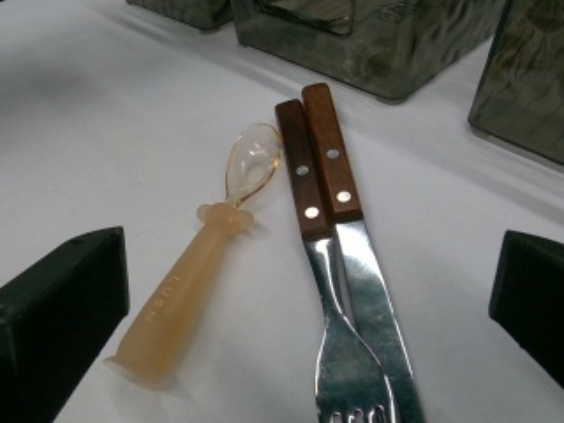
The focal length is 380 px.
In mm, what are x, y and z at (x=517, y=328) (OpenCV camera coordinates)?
(50, 25, 83)

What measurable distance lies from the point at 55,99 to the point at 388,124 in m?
0.236

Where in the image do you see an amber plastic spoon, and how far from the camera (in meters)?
(200, 272), 0.147 meters

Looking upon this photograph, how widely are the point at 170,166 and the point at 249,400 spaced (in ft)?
0.427

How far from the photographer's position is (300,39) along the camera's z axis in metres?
0.243

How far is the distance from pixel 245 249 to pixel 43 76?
0.258 meters

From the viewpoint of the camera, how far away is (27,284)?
0.064 m

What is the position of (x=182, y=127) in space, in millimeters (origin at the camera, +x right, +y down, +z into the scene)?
(-61, -51, 231)

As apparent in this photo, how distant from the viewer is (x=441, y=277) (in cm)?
14.7

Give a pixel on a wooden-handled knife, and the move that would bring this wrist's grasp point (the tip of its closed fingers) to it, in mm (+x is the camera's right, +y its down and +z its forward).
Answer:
(355, 247), offset (24, 8, 44)

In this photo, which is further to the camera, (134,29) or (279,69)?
(134,29)

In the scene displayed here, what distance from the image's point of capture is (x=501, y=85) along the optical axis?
0.175m

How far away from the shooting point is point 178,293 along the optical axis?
0.138m

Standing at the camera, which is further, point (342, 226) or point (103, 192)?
point (103, 192)

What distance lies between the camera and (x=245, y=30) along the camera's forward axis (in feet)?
0.918

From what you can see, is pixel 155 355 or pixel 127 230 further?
pixel 127 230

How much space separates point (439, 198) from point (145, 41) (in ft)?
0.911

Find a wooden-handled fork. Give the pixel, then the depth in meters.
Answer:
[314, 256], 0.154 meters

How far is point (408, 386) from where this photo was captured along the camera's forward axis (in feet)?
0.399

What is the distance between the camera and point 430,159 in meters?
0.189
